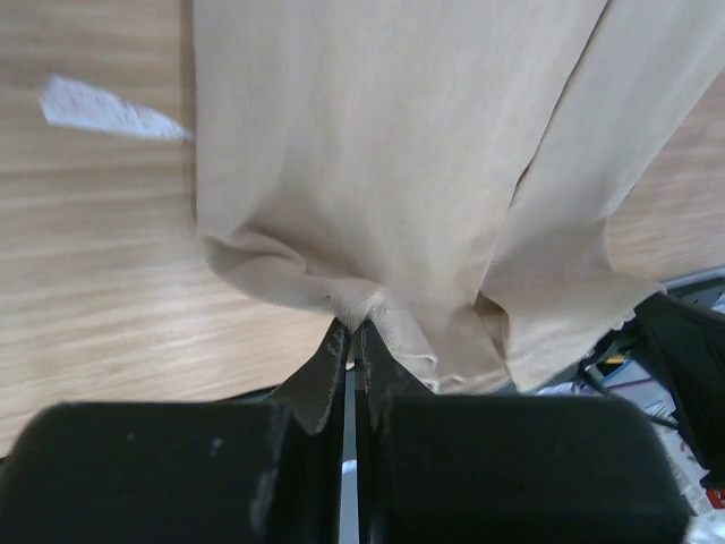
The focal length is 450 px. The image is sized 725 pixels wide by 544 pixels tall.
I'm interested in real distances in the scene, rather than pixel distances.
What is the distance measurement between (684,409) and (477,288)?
11.0 cm

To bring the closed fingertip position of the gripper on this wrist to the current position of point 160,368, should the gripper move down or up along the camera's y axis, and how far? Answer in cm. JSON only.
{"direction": "down", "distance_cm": 2.1}

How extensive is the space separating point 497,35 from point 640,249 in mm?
230

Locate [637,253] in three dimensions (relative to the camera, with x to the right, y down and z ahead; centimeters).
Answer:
(19.3, -1.5, 31.1)

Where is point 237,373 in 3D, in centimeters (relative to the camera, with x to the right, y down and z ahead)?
(-5.9, 4.6, 20.8)

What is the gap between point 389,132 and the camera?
0.157 meters

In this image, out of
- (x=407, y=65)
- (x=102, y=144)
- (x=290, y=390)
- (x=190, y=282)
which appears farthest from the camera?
(x=190, y=282)

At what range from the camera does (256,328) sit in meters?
0.193

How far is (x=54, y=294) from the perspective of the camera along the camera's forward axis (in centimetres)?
14.3

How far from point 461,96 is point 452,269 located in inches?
3.36

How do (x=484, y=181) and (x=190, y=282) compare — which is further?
(x=484, y=181)

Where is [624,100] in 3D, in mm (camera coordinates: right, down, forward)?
(115, -77, 194)

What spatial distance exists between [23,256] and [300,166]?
0.088m

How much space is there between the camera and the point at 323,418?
0.231 ft

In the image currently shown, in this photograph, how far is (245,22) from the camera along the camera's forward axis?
0.376 feet

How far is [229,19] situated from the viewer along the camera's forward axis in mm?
113

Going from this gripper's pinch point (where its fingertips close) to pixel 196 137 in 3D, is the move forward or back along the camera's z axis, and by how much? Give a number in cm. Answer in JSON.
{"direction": "back", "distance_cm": 2.0}

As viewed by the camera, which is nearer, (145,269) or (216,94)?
(216,94)

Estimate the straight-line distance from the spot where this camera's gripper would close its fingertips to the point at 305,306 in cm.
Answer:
1.9

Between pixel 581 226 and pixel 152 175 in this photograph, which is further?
pixel 581 226

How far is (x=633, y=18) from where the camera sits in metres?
0.167

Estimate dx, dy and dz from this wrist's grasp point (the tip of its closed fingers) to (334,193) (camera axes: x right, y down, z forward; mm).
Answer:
(-7, -48, 14)

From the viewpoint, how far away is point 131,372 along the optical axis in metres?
0.179

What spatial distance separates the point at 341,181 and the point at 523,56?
0.079 m

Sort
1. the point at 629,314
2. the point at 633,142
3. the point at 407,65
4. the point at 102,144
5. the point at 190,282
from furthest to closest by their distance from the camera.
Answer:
the point at 629,314, the point at 633,142, the point at 190,282, the point at 407,65, the point at 102,144

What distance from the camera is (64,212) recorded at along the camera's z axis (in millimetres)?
127

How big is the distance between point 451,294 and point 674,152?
0.151 metres
